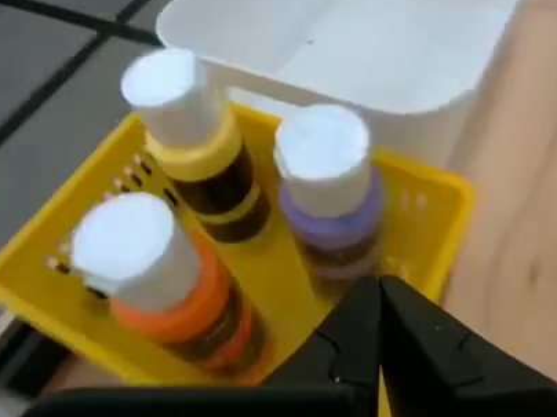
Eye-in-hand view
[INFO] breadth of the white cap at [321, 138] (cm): 2.5
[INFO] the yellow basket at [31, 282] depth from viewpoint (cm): 17.3
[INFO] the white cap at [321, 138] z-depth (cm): 12.1
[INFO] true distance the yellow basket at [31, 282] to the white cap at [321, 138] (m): 0.135
